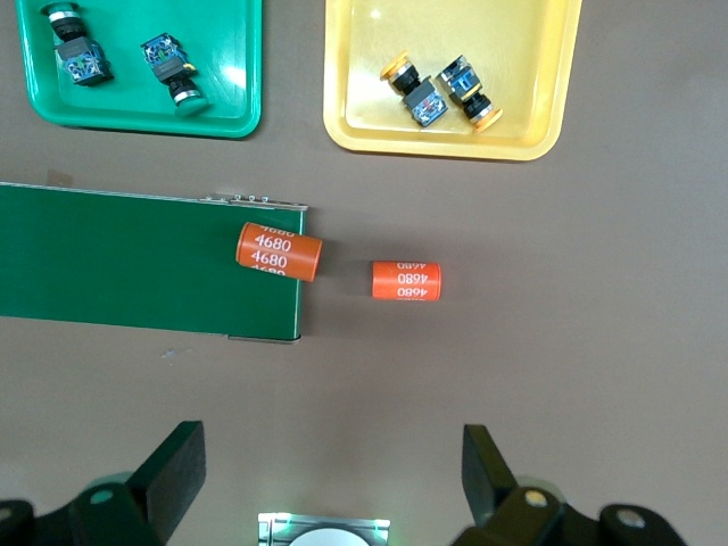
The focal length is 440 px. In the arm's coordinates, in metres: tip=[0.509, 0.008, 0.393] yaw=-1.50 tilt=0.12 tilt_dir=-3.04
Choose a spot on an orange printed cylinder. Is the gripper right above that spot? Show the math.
Orange printed cylinder: at (281, 253)
Spot straight below the gripper: (353, 246)
Error right in the picture ≈ -0.073 m
Error up in the picture ≈ 0.011 m
Picture right, in the arm's axes = (cos(yaw), sin(yaw)) = (cos(-1.50), sin(-1.50)) = (0.071, -0.997)
Picture up, in the arm's axes = (-sin(yaw), cos(yaw)) = (0.997, 0.071)
Move = error right × picture right + error up × picture up = -0.073 × (0.071, -0.997) + 0.011 × (0.997, 0.071) = (0.006, 0.074) m
Goal = tip + move = (0.509, 0.008) + (0.006, 0.074) = (0.515, 0.082) m
Length of the move = √(0.006² + 0.074²) = 0.074 m
Lined up (within 0.02 m)? 0.074 ≥ 0.02, so no
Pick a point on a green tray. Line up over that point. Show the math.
Green tray: at (89, 256)
Spot straight below the gripper: (353, 246)
Error right in the picture ≈ -0.288 m
Error up in the picture ≈ 0.005 m, after correcting for the viewing angle (in raw pixels, the point is below the landing spot)
Picture right, in the arm's axes = (cos(yaw), sin(yaw)) = (cos(-1.50), sin(-1.50)) = (0.071, -0.997)
Picture up, in the arm's axes = (-sin(yaw), cos(yaw)) = (0.997, 0.071)
Move = error right × picture right + error up × picture up = -0.288 × (0.071, -0.997) + 0.005 × (0.997, 0.071) = (-0.015, 0.287) m
Goal = tip + move = (0.509, 0.008) + (-0.015, 0.287) = (0.494, 0.295) m
Length of the move = √((-0.015)² + 0.287²) = 0.287 m
Lined up to begin with (within 0.02 m)? 0.287 ≥ 0.02, so no
